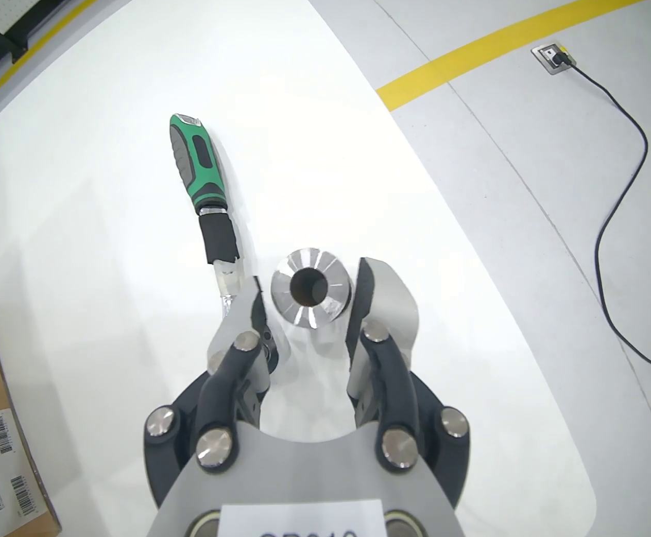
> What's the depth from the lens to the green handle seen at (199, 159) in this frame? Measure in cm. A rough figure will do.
17 cm
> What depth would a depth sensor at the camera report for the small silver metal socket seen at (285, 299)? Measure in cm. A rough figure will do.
11 cm
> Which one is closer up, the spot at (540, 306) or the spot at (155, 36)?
the spot at (155, 36)
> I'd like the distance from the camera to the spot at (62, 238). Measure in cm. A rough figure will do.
20 cm
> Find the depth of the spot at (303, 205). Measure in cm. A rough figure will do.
18 cm
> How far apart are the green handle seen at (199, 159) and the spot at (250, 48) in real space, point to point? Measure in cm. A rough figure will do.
12 cm
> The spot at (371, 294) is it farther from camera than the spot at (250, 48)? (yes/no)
no
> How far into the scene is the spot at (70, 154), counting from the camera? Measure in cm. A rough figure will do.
21 cm
